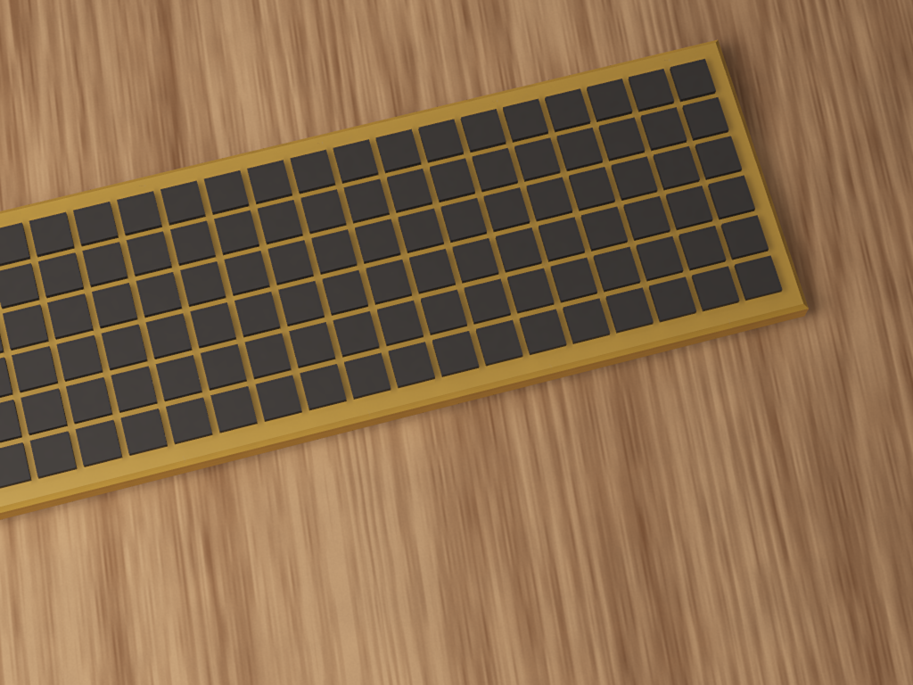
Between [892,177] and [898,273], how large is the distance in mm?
45

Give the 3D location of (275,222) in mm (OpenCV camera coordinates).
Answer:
(-77, -51, 913)

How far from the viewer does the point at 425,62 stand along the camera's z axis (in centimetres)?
95.6

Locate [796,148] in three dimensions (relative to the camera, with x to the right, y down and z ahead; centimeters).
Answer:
(15.0, -8.6, 94.6)

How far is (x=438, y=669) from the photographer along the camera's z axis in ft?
2.86

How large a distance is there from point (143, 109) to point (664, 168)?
23.0cm

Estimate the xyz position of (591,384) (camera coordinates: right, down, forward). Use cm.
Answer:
(5.7, 1.8, 91.0)

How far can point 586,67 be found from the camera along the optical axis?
0.96 meters

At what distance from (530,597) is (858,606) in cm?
13.5

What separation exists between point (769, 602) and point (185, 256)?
0.28m

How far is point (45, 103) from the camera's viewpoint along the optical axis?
0.95 metres

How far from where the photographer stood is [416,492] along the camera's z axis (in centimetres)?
89.4

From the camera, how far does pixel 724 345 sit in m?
0.92

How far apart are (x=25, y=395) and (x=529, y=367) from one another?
210mm

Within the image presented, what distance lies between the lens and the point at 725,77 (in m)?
0.94

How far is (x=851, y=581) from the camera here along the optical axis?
88.6 centimetres

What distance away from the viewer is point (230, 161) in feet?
3.03

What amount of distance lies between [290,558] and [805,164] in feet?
0.93
